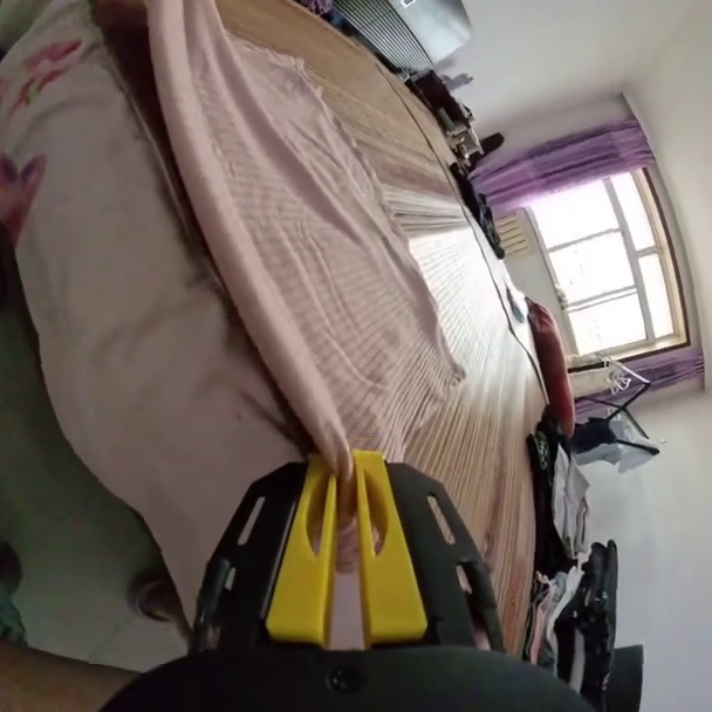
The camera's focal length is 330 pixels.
the spot at pixel column 525, row 634 z-depth:
34.5cm.
the spot at pixel column 439, row 189 z-depth:
91.9cm.
the spot at pixel column 552, row 490 z-depth:
69.1cm.
the spot at pixel column 580, row 245 z-depth:
425.7cm.
the spot at pixel column 471, row 199 z-depth:
147.4cm.
the spot at pixel column 502, row 438 z-depth:
56.4cm.
the spot at pixel column 587, row 387 range from camera:
345.0cm.
the spot at pixel column 580, row 245 to the spot at pixel column 587, row 387 straight line:
227.0cm.
